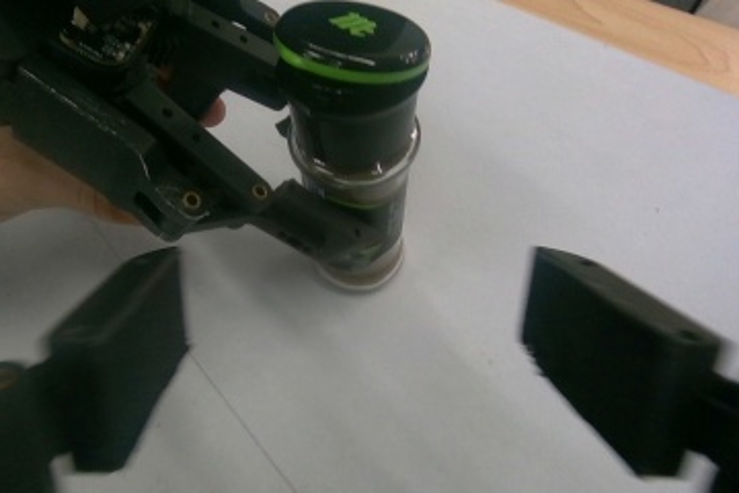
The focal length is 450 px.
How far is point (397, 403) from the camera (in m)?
0.17
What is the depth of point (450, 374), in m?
0.17
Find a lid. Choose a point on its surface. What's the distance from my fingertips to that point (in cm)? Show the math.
Where the fingertips would meet: at (348, 272), depth ≈ 11.2 cm
Lid: at (347, 42), depth ≈ 10.6 cm
Ahead = object depth − fingertip depth = 10.6 − 11.2 = -0.6 cm
Right of the fingertips ≈ -0.1 cm
Down from the fingertips ≈ -5.5 cm
Distance = √(ahead² + right² + down²) = √((-0.6)² + (-0.1)² + (-5.5)²) = 5.5 cm
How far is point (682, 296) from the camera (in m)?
0.18
